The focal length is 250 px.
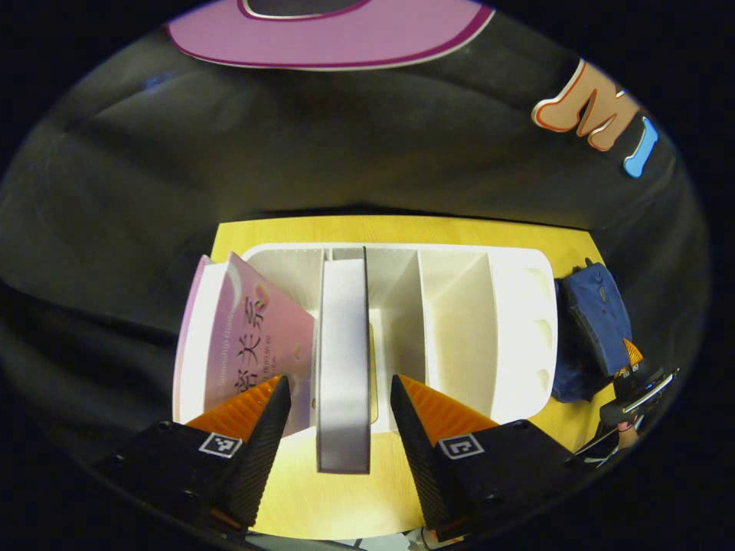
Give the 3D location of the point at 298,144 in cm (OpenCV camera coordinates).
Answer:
(-7.2, -16.5, 22.6)

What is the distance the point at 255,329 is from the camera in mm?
152

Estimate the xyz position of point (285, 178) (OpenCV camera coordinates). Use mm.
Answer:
(-103, -143, 282)

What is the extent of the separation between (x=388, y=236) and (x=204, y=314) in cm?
34.2

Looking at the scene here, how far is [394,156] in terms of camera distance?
270 millimetres

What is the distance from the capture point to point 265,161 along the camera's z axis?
0.242 meters

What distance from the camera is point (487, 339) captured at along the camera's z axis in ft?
0.760

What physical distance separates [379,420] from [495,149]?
45.6 cm

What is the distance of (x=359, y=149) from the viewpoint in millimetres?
252

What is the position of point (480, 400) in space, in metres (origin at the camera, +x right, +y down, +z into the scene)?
(0.131, 0.157, 0.222)

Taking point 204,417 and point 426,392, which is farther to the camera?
point 426,392

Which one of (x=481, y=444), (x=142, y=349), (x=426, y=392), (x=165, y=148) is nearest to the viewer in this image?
(x=481, y=444)

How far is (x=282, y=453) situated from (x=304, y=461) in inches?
1.45

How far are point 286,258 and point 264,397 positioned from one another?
0.132 meters

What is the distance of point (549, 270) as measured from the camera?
241mm

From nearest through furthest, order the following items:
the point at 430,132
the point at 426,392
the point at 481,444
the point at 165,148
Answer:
the point at 481,444 < the point at 426,392 < the point at 165,148 < the point at 430,132

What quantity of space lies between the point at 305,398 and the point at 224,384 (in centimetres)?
13.7

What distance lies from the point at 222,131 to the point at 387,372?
1.308 feet

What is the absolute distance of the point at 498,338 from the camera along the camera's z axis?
213 mm

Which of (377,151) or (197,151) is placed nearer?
(197,151)

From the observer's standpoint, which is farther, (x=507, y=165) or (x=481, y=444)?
(x=507, y=165)

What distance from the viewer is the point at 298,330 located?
0.231 metres

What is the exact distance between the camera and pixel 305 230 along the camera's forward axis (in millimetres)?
384
